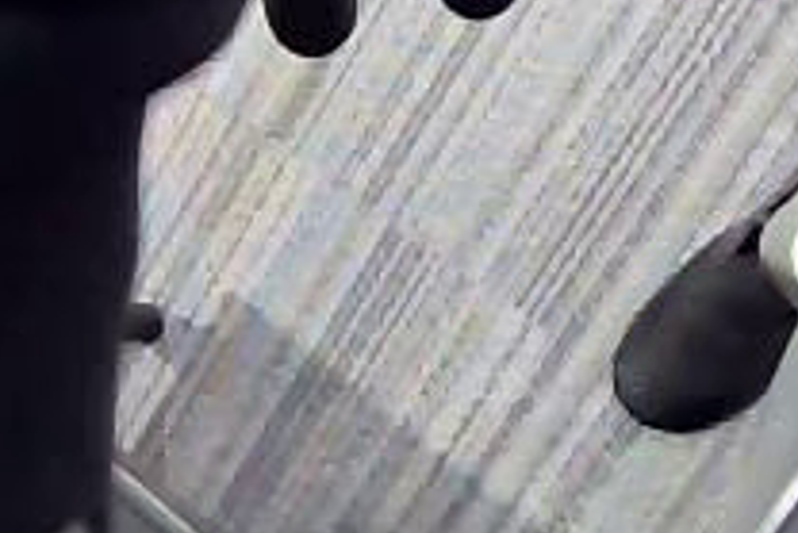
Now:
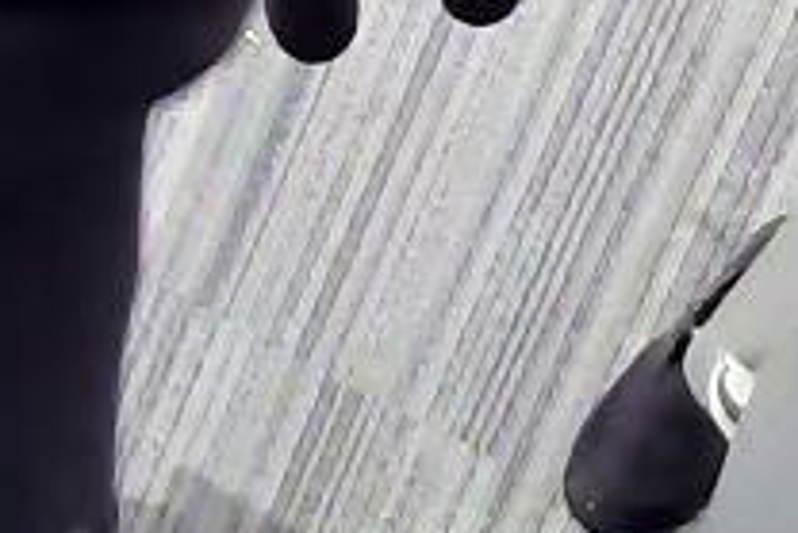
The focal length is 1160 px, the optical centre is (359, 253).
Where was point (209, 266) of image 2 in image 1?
[286, 99]
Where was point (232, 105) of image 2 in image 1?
out of view
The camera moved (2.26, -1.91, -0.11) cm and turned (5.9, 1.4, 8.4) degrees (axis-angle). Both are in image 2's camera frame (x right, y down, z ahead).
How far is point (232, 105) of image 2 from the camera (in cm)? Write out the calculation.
Match in image 1: out of view, so can't triangulate
Estimated depth ~ 69.3 cm
